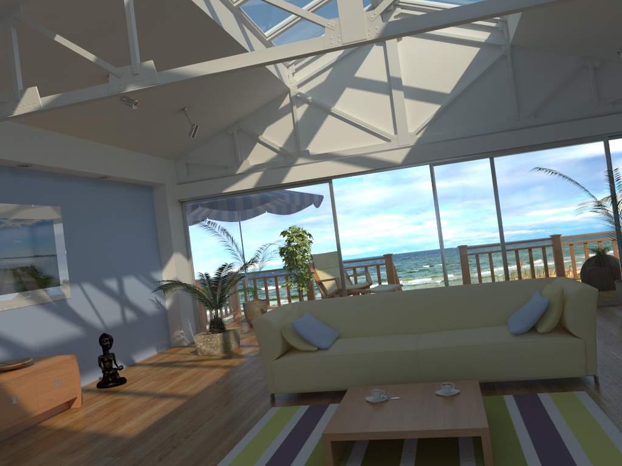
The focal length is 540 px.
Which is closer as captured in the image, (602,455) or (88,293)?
(602,455)

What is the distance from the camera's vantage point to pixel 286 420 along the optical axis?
11.7ft

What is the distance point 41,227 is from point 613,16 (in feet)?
19.2

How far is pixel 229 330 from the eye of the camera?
6615 millimetres

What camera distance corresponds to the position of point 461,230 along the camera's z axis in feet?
22.0

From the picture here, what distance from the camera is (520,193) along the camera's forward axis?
21.5 feet

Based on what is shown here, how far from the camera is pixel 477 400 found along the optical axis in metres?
2.89

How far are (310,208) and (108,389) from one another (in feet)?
11.1

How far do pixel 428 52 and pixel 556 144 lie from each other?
193 centimetres

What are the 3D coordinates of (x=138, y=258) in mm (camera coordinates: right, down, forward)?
(-2169, 325, 6783)

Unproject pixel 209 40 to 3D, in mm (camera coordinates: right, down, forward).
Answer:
(-960, -1824, 5112)

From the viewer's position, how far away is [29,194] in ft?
16.8

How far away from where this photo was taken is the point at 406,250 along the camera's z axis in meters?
13.4

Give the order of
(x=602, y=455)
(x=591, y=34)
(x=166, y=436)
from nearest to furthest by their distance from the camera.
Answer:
(x=602, y=455) → (x=166, y=436) → (x=591, y=34)

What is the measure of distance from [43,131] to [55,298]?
1.61 meters

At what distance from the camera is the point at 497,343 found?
365 centimetres

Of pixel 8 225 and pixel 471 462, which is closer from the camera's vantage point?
pixel 471 462

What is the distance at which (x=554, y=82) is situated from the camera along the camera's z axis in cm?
647

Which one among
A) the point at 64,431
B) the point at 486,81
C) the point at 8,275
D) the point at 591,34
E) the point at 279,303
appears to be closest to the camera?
the point at 64,431

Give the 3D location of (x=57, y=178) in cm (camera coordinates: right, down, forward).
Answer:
(-260, -56, 552)

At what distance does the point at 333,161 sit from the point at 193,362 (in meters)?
3.05

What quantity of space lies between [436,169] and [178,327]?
13.1ft
